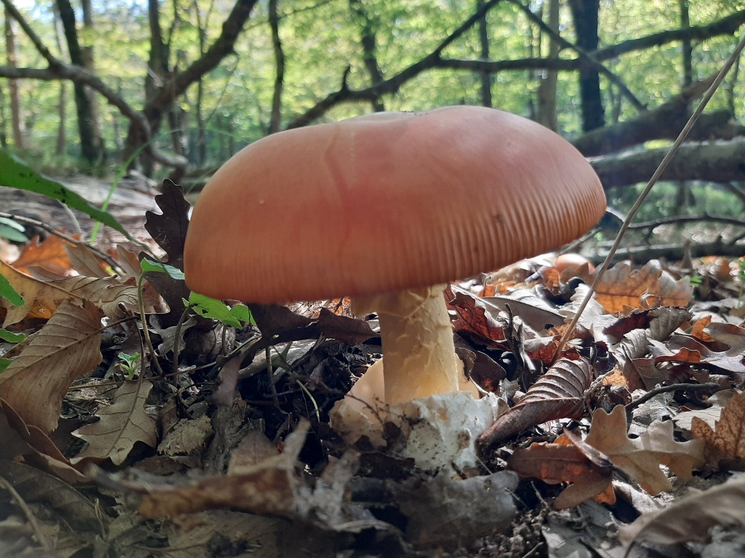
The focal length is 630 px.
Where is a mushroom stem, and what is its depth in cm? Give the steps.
Location: (415, 343)
Edges: (400, 291), (430, 395)
Apparent span = √((430 - 400)² + (395 - 291)²) = 108 px
True span ≈ 3.7 cm
Depth = focal length · true span / apparent span = 630 · 3.7 / 108 = 21.6 cm
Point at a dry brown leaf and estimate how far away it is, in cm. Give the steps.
Location: (106, 293)
Edges: (31, 272), (167, 307)
Apparent span = √((167 - 31)² + (307 - 272)²) = 140 px
True span ≈ 6.3 cm
Depth = focal length · true span / apparent span = 630 · 6.3 / 140 = 28.4 cm
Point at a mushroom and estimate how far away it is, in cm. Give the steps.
Location: (390, 222)
Edges: (184, 255), (601, 193)
Apparent span = √((601 - 184)² + (255 - 193)²) = 422 px
True span ≈ 11.1 cm
Depth = focal length · true span / apparent span = 630 · 11.1 / 422 = 16.6 cm
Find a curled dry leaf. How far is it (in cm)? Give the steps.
Location: (645, 450)
Edges: (590, 426), (699, 468)
Apparent span = √((699 - 590)² + (468 - 426)²) = 117 px
True span ≈ 3.7 cm
Depth = focal length · true span / apparent span = 630 · 3.7 / 117 = 19.9 cm
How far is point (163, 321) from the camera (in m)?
0.282
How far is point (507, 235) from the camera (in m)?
0.165
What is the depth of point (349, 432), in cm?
20.7
